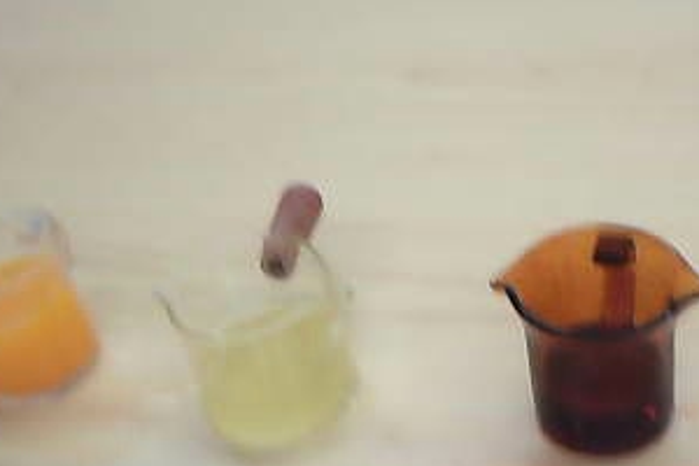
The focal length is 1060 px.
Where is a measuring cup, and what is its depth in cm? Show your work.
Location: (602, 292)
Edges: (581, 227), (654, 438)
Size in the image = √((654 − 581)² + (438 − 227)²) = 223 px
Physical size ≈ 7.8 cm
Distance = focal length × physical size / size in the image = 1060 × 7.8 / 223 = 37.1 cm
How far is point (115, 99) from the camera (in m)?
0.618
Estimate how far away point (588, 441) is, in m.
0.364
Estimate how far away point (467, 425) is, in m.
0.390
